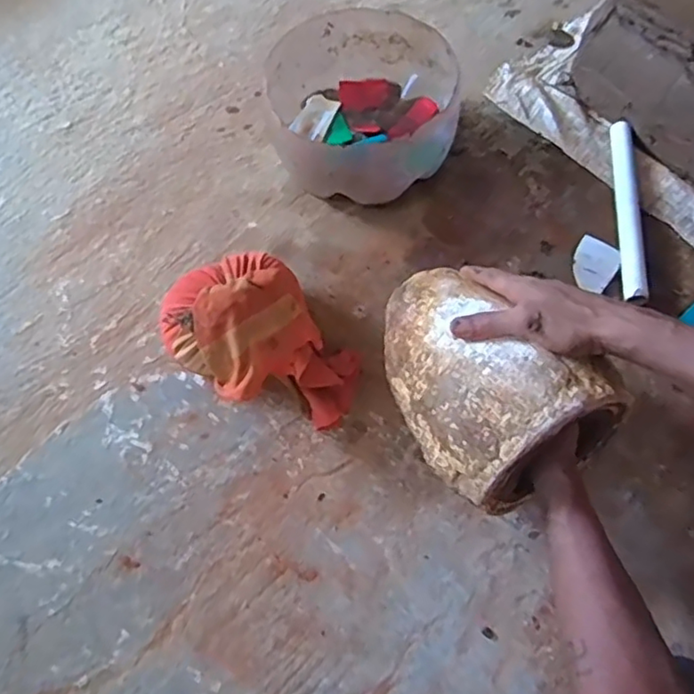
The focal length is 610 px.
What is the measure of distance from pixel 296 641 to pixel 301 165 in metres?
0.52

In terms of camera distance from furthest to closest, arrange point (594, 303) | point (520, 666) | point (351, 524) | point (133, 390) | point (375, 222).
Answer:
1. point (375, 222)
2. point (133, 390)
3. point (351, 524)
4. point (520, 666)
5. point (594, 303)

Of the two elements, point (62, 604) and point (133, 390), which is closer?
point (62, 604)

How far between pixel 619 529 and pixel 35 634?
0.58 metres

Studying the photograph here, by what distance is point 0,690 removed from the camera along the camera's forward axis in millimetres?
570

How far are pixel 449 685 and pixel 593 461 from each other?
0.867 feet

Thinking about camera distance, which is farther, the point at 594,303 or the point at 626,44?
the point at 626,44

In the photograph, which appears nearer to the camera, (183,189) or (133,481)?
(133,481)

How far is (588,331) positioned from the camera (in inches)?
18.99

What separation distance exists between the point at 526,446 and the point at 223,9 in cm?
85.7

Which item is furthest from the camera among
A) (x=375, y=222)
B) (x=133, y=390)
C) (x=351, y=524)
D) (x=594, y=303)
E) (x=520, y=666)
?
(x=375, y=222)

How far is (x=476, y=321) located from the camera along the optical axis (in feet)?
1.71

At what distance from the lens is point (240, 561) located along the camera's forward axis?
61.4 cm

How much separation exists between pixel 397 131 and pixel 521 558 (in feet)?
1.88

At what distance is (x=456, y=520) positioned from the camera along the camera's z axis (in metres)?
0.62

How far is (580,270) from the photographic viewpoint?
28.86 inches

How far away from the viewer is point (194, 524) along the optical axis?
0.63 m

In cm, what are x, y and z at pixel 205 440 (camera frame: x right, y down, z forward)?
(-15.6, 10.3, 66.7)

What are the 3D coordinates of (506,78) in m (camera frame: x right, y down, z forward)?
(0.224, -0.376, 0.851)

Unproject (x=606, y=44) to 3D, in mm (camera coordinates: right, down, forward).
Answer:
(323, -378, 757)

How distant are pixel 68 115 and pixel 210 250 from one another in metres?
0.34

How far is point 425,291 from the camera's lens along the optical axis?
60.1 cm

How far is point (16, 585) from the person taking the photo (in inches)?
23.98
